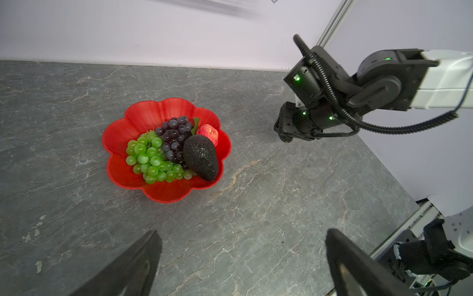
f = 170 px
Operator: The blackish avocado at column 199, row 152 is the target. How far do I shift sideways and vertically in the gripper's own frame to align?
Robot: 7.0 cm left and 6.1 cm down
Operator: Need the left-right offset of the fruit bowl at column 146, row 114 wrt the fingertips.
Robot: 21.7 cm left
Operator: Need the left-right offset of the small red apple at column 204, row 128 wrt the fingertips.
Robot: 7.4 cm left
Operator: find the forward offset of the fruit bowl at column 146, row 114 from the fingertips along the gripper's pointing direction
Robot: 33.1 cm
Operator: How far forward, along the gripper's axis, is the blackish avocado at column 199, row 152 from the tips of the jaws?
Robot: 21.1 cm
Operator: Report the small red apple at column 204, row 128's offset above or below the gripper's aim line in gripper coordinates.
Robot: 5.1 cm down
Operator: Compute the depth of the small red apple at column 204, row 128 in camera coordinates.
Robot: 38.2 cm
